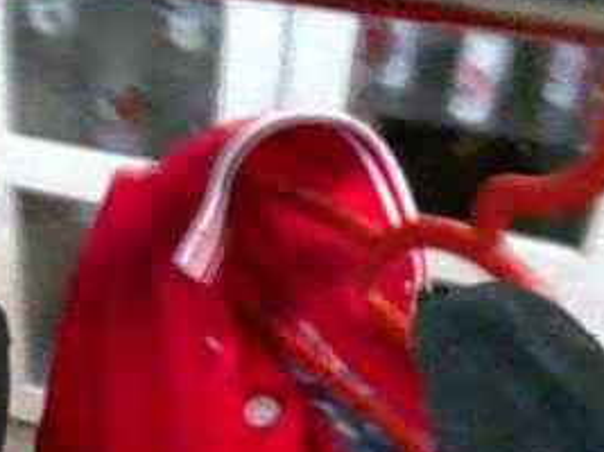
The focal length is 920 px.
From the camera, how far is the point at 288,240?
10.52 inches

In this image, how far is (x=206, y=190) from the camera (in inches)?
10.20

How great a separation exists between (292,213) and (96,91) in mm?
755

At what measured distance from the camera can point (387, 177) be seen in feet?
0.965

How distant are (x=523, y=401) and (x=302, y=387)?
192 mm

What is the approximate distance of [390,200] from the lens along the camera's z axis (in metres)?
0.289

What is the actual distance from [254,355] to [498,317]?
187 mm

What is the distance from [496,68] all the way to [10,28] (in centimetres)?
49.1

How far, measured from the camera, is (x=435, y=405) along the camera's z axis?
4.01 inches

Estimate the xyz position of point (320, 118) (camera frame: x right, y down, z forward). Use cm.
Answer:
(0.4, -2.9, 25.4)

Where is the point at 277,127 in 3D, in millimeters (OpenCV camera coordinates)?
(-7, -27, 254)

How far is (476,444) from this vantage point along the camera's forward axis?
0.294ft

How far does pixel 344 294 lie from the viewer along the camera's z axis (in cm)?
26.2

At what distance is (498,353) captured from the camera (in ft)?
0.291

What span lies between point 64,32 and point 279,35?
23.6 cm

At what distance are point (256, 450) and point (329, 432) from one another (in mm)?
22

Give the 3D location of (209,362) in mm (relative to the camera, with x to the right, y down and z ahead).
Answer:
(-27, 40, 271)

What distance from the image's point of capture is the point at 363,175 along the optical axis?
273 mm
